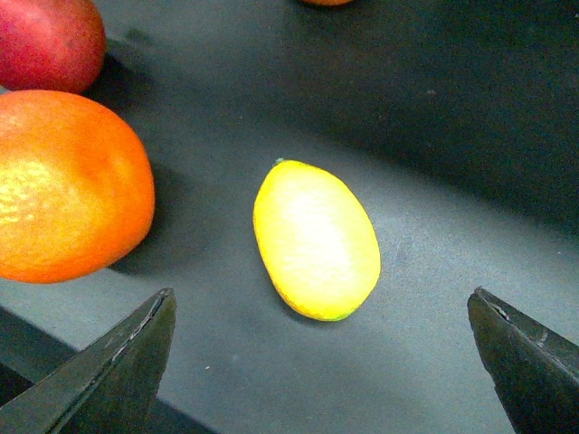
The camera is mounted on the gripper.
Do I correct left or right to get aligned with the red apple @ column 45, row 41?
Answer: left
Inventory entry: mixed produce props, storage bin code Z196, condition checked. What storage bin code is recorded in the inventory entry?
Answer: Z196
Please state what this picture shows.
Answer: The picture shows a yellow, oval, fruit-like object on a dark surface, with rounder orange and red objects to its left and dark gripper fingers at the lower edges.
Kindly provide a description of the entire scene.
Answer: A yellow oval object resembling a lemon rests near the centre of a dark, smooth surface. A round orange object and a red one are partly visible at the left, and a small part of another orange object appears at the top edge. Two dark, ridged gripper fingers extend into view from the lower left and lower right.
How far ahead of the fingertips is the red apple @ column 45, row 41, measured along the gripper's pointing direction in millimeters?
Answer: roughly 151 millimetres
